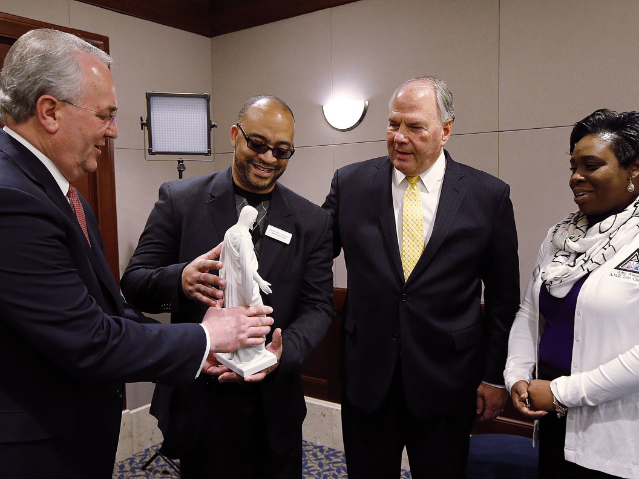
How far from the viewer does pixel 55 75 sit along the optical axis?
1302 mm

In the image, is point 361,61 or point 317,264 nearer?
point 317,264

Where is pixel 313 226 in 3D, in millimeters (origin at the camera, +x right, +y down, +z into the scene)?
(-24, -50, 2035)

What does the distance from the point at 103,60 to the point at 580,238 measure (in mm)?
1610

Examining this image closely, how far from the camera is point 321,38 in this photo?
151 inches

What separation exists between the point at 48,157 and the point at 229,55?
3262 mm

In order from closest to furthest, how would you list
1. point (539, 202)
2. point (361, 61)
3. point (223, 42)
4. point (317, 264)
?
point (317, 264) < point (539, 202) < point (361, 61) < point (223, 42)

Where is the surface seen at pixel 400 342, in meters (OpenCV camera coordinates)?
(0.31, 0.40, 2.05)

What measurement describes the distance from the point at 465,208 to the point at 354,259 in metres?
0.48

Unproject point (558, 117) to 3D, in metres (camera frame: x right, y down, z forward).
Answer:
(1.32, -0.68, 2.94)

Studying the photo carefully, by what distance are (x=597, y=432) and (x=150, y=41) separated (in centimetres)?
373

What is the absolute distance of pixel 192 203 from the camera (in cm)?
195

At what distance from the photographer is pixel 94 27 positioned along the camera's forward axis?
356 centimetres

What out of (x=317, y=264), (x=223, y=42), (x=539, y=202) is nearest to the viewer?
(x=317, y=264)

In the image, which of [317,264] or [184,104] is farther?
[184,104]

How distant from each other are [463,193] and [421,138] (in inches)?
10.7

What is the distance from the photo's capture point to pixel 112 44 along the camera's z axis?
3.68 meters

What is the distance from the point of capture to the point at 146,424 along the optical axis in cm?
385

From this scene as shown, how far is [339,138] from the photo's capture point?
3.83 meters

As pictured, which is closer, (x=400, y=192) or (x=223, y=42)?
(x=400, y=192)

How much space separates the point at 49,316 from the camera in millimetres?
1177

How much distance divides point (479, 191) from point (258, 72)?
8.60 feet

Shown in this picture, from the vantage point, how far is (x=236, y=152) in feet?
6.38
